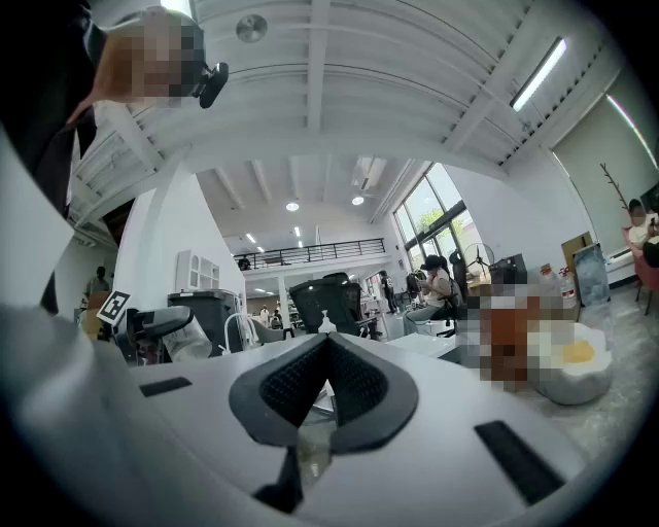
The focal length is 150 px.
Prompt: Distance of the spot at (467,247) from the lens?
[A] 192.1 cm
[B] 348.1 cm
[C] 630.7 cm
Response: B

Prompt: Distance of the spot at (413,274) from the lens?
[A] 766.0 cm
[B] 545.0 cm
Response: B

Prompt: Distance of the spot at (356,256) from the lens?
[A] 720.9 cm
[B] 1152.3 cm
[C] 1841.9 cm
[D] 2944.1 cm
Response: A

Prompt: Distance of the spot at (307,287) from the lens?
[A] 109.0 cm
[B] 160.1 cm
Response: A

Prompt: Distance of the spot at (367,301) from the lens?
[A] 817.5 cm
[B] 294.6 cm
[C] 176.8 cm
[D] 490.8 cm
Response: B

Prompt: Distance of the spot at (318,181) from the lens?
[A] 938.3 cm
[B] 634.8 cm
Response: B

